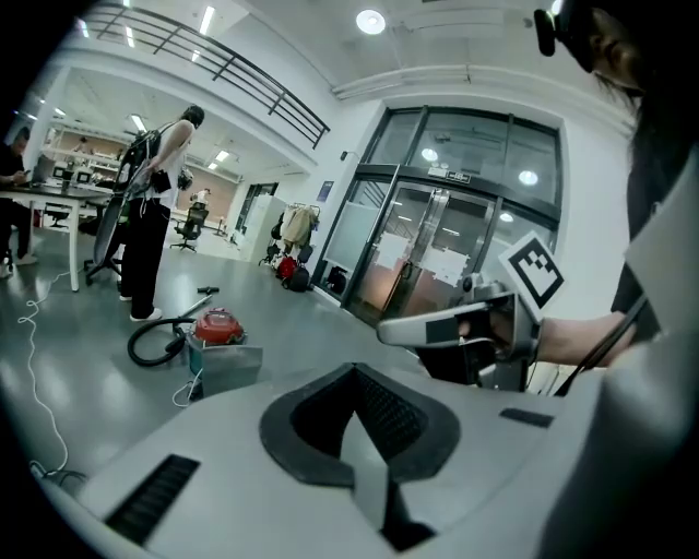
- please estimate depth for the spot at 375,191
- 9.7 ft
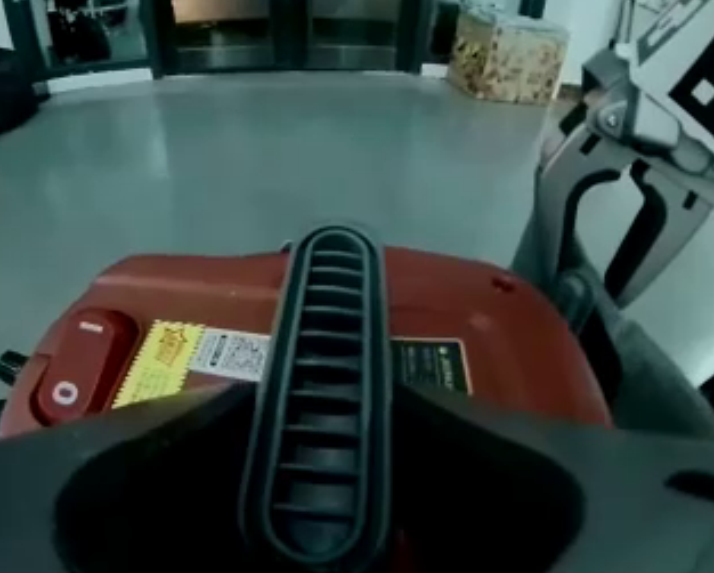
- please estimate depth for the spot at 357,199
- 3.3 ft
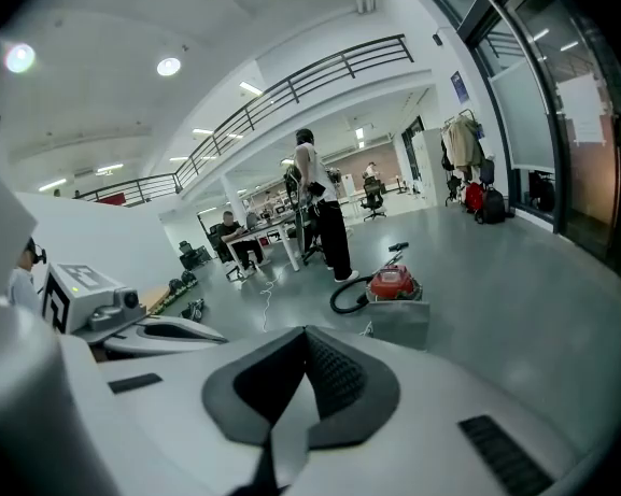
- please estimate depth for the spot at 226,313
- 6.1 ft
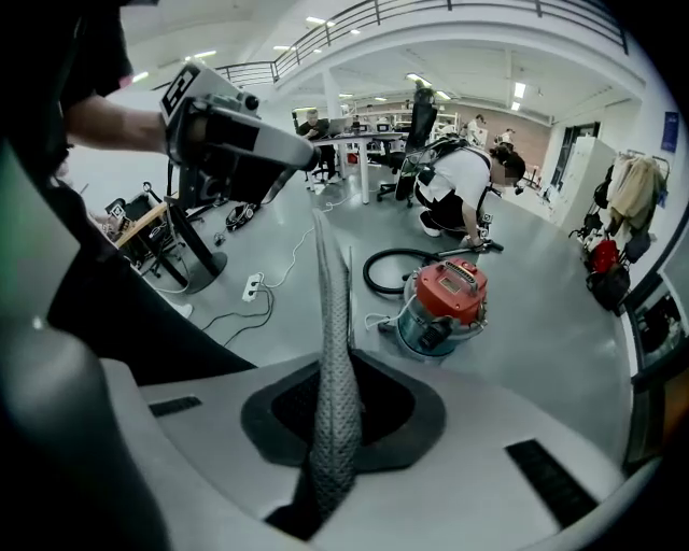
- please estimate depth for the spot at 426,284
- 1.6 ft
